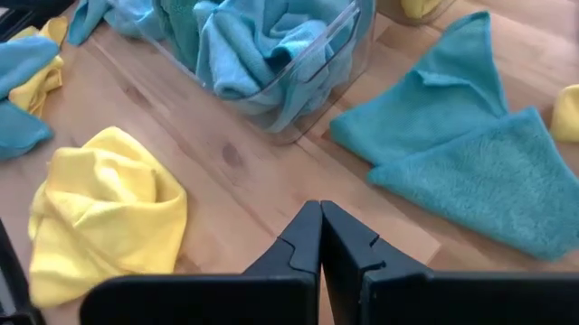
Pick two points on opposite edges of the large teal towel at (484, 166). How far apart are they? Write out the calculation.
Real span ≈ 18.4 cm
Endpoints: (408, 72), (558, 257)
Span in the image = √((558 - 408)² + (257 - 72)²) = 238 px
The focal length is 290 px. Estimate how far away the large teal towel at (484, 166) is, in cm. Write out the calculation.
Distance = focal length × real span / span in the image = 290 × 18.4 / 238 = 22.4 cm
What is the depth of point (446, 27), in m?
0.305
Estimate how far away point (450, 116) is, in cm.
25.3
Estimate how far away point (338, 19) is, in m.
0.225
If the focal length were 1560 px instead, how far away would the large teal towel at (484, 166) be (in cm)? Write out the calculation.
Distance = focal length × real span / span in the image = 1560 × 18.4 / 238 = 120.6 cm
